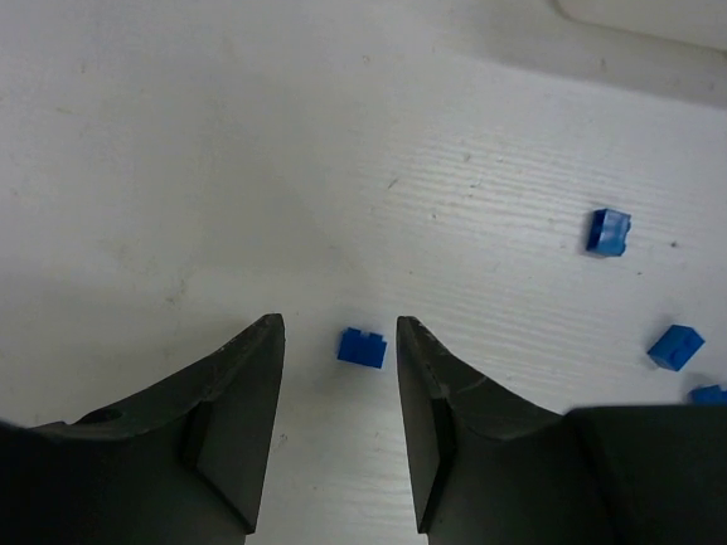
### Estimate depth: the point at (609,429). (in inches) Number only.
1.3

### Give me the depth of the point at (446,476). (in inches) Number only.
2.9

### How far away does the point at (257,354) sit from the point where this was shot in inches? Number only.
4.4

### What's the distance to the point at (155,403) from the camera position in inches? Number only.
3.2

